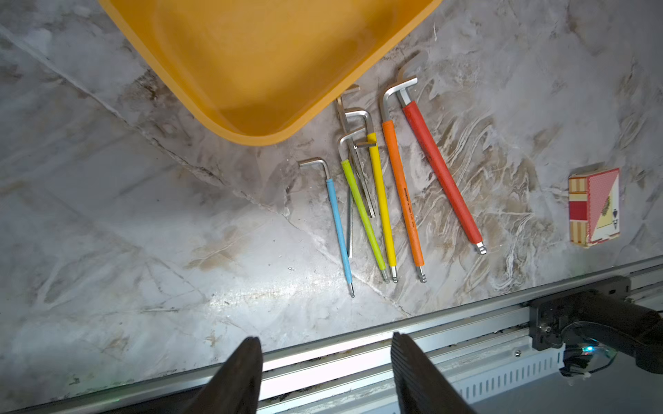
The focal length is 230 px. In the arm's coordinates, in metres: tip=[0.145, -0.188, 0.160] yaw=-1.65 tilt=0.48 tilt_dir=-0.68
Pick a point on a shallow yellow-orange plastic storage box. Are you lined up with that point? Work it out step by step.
Shallow yellow-orange plastic storage box: pixel (256, 62)
Where the gripper would land: (287, 254)
Gap right in the image ≈ -0.025 m
Gap up in the image ≈ 0.173 m
Image right, in the arm's axes = (cos(yaw), sin(yaw)) = (cos(-1.65), sin(-1.65)) = (-0.079, -0.997)
Image up, in the arm's axes = (-sin(yaw), cos(yaw)) = (0.997, -0.079)
Move = gap right × image right + gap up × image up = -0.025 × (-0.079, -0.997) + 0.173 × (0.997, -0.079) = (0.174, 0.011) m
Goal = tip + move = (0.145, -0.188) + (0.174, 0.011) = (0.319, -0.177) m
Distance to move = √(0.174² + 0.011²) = 0.174 m
Lined up (within 0.02 m)? 0.174 ≥ 0.02, so no
